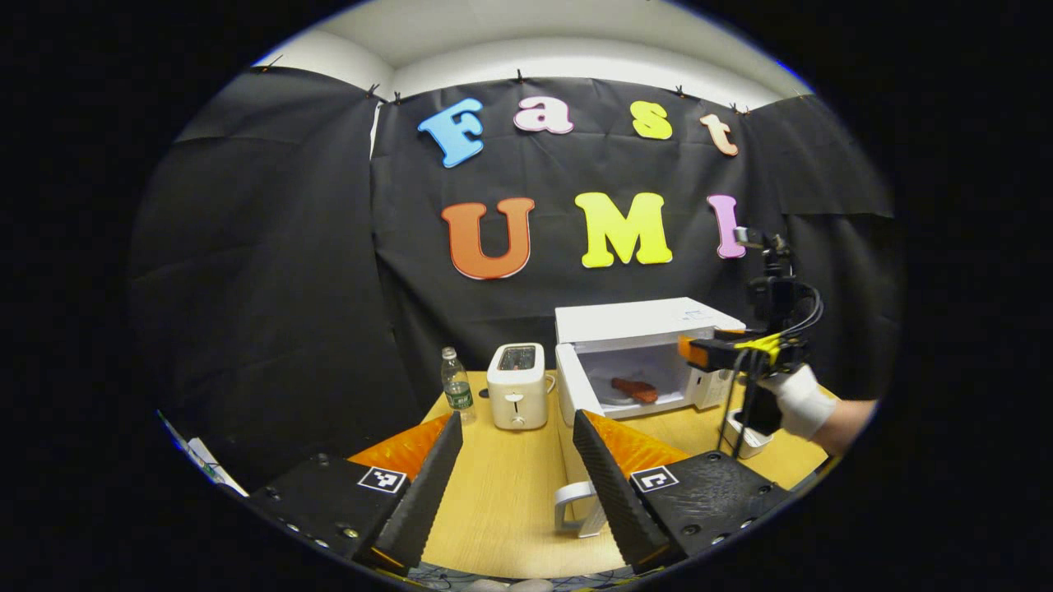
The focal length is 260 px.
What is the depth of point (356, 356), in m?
0.679
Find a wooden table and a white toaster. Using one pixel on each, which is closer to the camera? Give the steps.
Wooden table: at (511, 494), depth ≈ 32.1 cm
White toaster: at (516, 386), depth ≈ 47.2 cm
Depths: 32.1 < 47.2
Closer to the camera: wooden table
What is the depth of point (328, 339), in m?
0.598
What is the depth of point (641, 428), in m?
0.457
